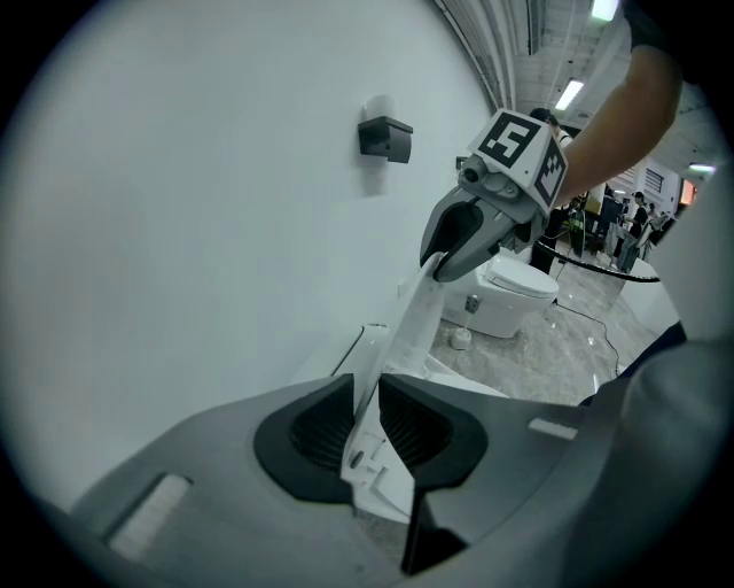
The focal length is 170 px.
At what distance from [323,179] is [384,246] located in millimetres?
394

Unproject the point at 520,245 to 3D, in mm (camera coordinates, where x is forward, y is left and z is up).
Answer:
(175, -199, 60)

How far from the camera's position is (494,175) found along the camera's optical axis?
0.454 ft

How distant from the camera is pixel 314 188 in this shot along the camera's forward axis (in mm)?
432

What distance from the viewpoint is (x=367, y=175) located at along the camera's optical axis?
550 millimetres

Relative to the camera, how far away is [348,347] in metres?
0.347

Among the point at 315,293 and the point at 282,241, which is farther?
the point at 315,293

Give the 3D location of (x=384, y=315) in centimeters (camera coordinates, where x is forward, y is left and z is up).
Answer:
(95.5, -10.7, -13.2)

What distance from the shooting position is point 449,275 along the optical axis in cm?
17.4

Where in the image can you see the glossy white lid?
(411, 334)

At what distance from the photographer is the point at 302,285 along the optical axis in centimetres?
50.7

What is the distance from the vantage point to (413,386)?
80 mm

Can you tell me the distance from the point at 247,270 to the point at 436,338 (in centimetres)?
112.9

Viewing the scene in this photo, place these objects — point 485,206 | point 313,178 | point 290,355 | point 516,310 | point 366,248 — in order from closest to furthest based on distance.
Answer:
point 485,206 → point 313,178 → point 290,355 → point 366,248 → point 516,310

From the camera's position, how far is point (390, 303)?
96.4 centimetres

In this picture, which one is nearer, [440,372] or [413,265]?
[440,372]

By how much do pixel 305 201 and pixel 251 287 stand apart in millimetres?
270

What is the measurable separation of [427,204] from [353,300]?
73.1 cm
